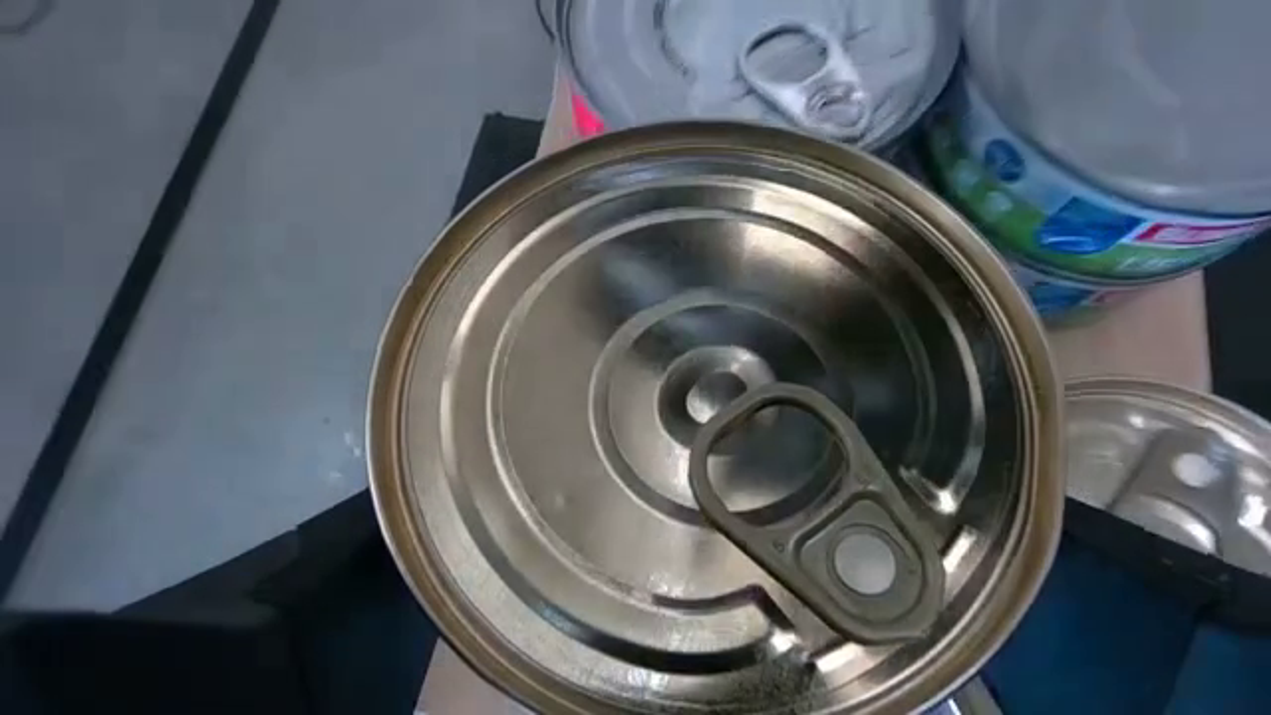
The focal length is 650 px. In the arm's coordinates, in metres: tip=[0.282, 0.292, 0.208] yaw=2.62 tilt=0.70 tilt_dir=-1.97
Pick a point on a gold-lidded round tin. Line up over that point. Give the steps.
Gold-lidded round tin: pixel (700, 269)
Spot straight below the gripper: (700, 475)
Error right in the picture ≈ 0.001 m
Error up in the picture ≈ 0.024 m
Picture right, in the arm's axes = (cos(yaw), sin(yaw)) = (cos(2.62), sin(2.62)) = (-0.867, 0.498)
Picture up, in the arm's axes = (-sin(yaw), cos(yaw)) = (-0.498, -0.867)
Move = error right × picture right + error up × picture up = 0.001 × (-0.867, 0.498) + 0.024 × (-0.498, -0.867) = (-0.013, -0.020) m
Goal = tip + move = (0.282, 0.292) + (-0.013, -0.020) = (0.269, 0.272) m
Length of the move = √((-0.013)² + (-0.020)²) = 0.024 m
Lined up before the move (within 0.02 m)? 0.024 ≥ 0.02, so no
